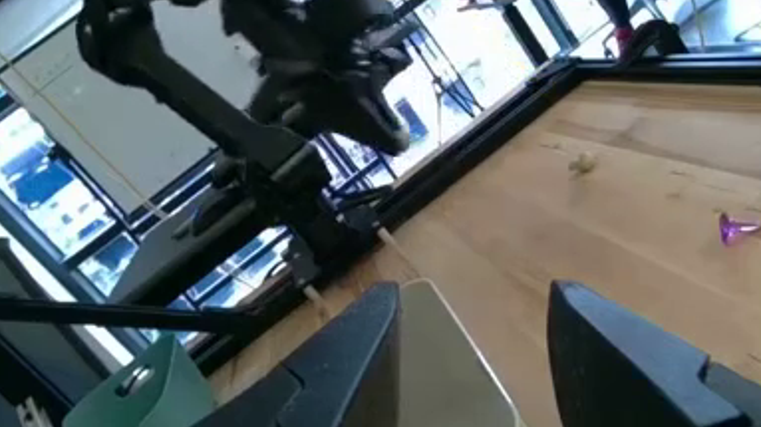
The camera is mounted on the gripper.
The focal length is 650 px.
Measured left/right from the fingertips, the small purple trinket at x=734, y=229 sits 17.8 cm right.
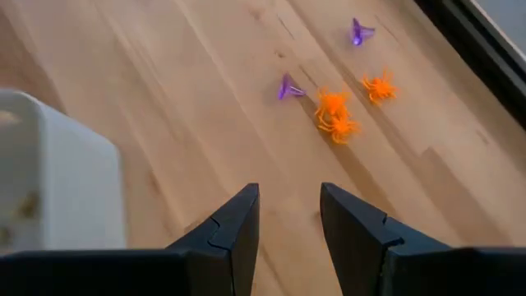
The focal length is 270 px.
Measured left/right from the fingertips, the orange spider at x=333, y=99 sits 4.3 cm right.
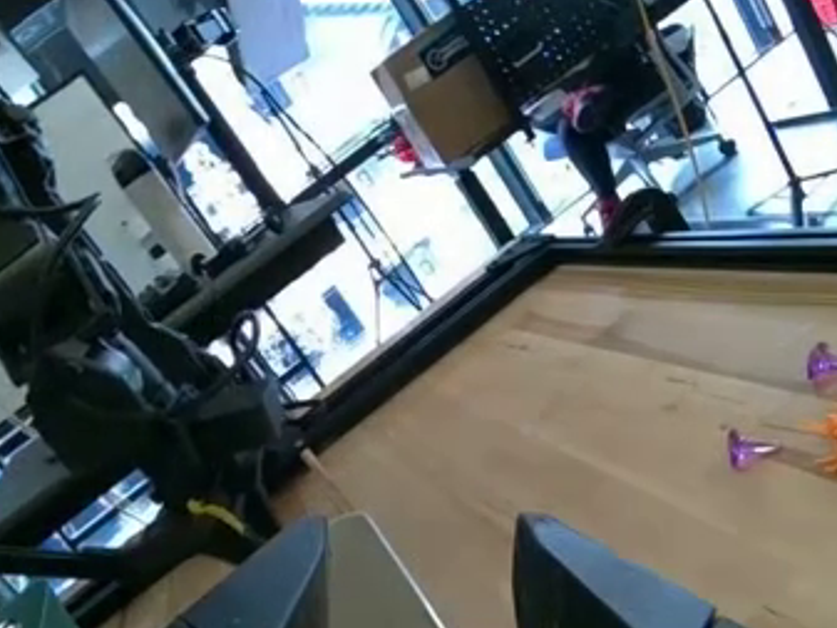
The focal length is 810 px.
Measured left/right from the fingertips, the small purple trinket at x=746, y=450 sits 17.8 cm right.
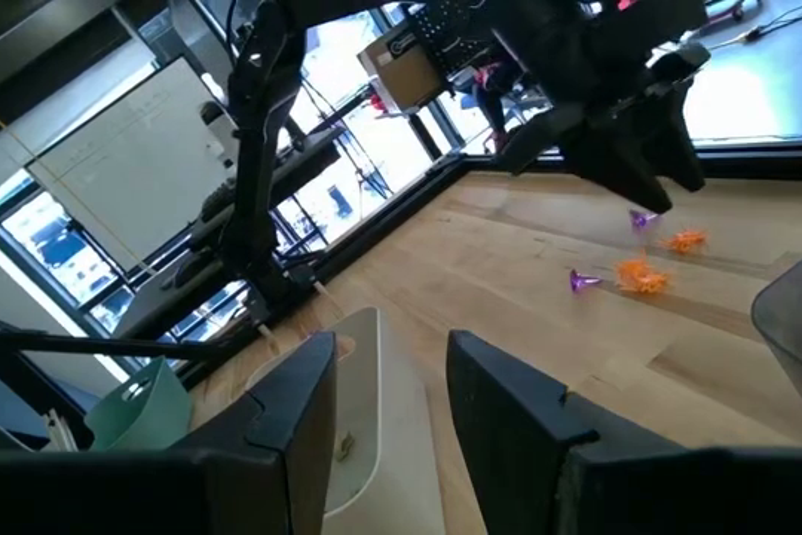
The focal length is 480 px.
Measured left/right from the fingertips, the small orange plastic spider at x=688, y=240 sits 23.6 cm right.
